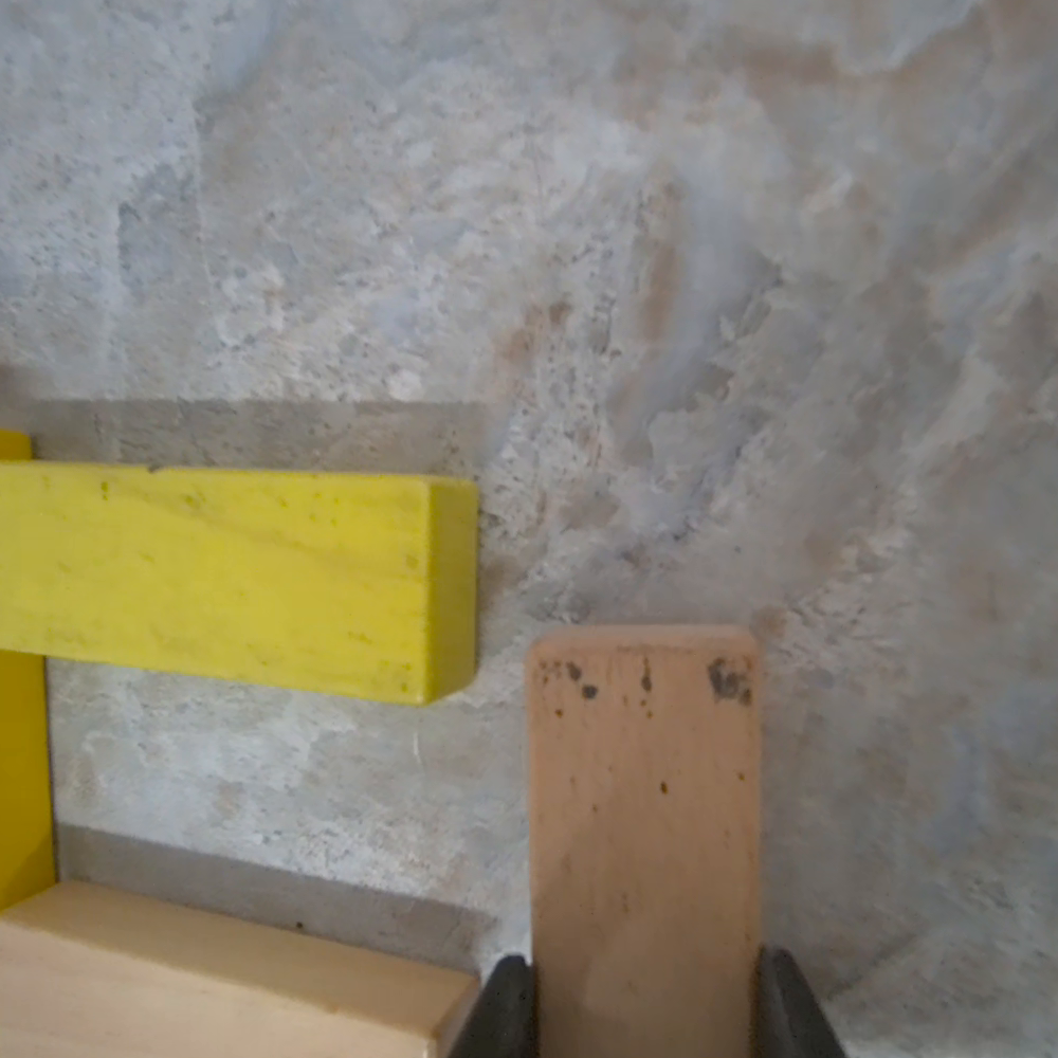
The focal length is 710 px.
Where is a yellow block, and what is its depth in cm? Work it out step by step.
Pixel: (279, 578)
Edge pixels: (212, 676), (219, 470)
Size in pixels = √((219 - 212)² + (676 - 470)²) = 206 px
Actual size ≈ 2.9 cm
Depth = focal length × actual size / size in pixels = 710 × 2.9 / 206 = 10.0 cm
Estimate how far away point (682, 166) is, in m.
0.096
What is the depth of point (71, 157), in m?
0.124
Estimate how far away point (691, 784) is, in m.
0.082
